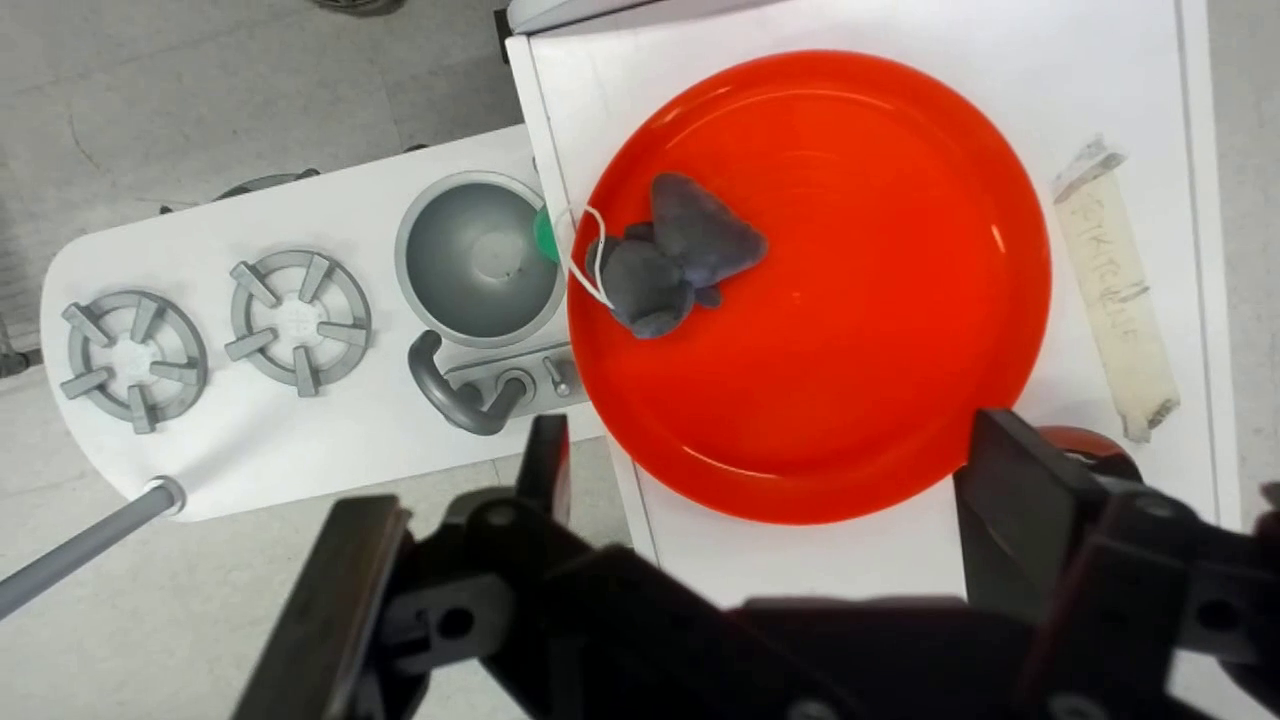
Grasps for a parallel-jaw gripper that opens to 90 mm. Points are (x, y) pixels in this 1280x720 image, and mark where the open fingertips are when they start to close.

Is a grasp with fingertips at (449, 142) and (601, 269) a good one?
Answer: No

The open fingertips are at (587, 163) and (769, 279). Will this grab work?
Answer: Yes

